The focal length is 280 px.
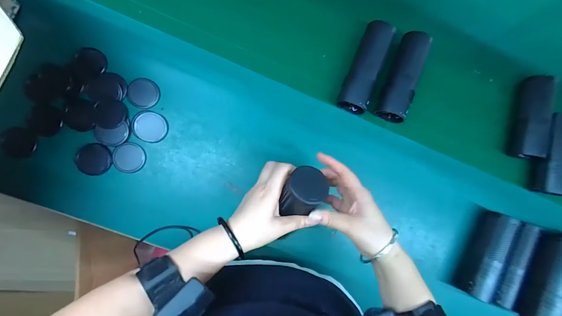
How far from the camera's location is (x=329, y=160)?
379mm

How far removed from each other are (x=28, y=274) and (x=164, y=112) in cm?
102.2

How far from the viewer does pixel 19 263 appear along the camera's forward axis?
99.5cm

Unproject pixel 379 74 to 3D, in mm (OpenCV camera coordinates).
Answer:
(195, -165, 547)

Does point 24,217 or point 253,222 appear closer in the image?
point 253,222

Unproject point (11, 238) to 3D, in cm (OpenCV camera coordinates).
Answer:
(-94.6, 28.2, 97.3)

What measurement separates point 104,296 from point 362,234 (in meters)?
0.283

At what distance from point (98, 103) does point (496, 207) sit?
762mm

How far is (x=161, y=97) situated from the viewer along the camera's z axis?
1.598ft

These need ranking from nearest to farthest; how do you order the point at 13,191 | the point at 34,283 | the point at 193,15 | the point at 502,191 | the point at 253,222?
the point at 253,222
the point at 13,191
the point at 502,191
the point at 193,15
the point at 34,283

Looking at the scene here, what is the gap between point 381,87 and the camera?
53.3cm

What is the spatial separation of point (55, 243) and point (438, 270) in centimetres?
129.2

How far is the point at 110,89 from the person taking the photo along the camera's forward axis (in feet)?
1.530

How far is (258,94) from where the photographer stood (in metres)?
0.506

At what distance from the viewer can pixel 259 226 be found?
0.347m

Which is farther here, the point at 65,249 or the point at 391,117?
the point at 65,249

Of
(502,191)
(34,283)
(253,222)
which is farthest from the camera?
(34,283)

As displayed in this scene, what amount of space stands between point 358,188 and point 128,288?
28.0 centimetres

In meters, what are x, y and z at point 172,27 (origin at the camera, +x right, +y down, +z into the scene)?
(-0.356, -0.426, 0.905)

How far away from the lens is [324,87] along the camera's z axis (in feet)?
1.751

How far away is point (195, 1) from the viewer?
35.93 inches

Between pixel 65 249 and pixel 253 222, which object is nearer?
pixel 253 222

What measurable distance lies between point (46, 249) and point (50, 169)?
0.850 meters
